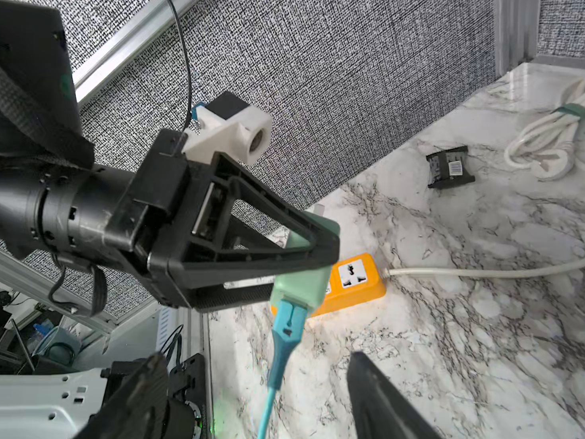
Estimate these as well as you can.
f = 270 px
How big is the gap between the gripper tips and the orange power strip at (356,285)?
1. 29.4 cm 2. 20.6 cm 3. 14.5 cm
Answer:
1
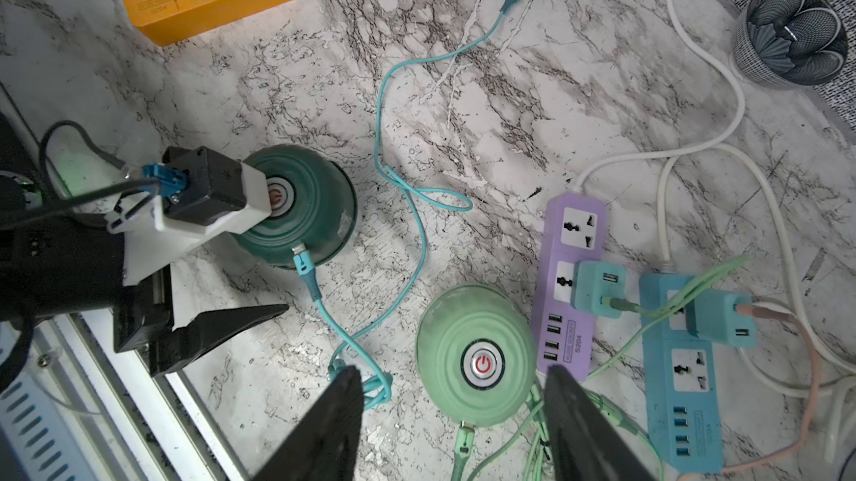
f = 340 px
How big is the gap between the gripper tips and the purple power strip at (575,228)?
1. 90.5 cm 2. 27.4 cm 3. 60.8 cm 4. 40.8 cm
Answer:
2
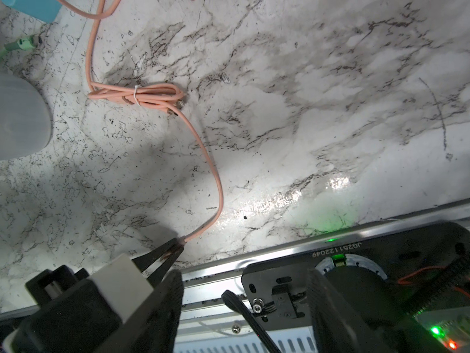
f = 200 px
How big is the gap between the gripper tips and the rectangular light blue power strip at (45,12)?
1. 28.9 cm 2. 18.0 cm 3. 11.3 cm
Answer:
1
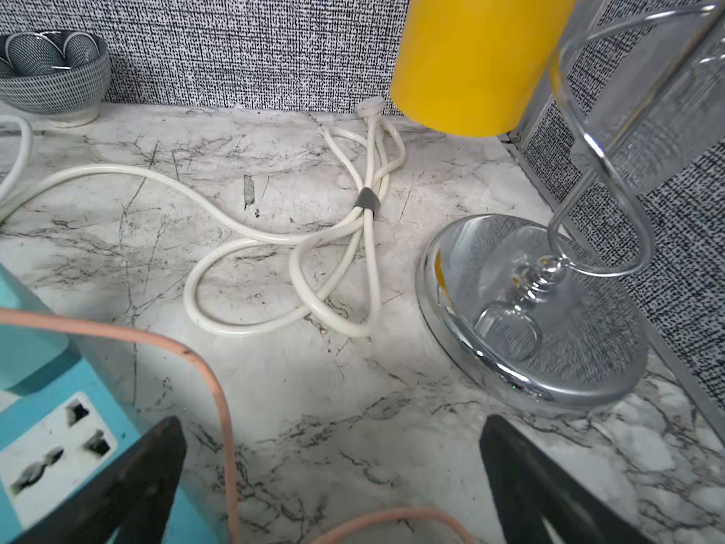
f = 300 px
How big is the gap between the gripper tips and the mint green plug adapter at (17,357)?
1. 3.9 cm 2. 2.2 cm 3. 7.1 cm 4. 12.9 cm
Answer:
4
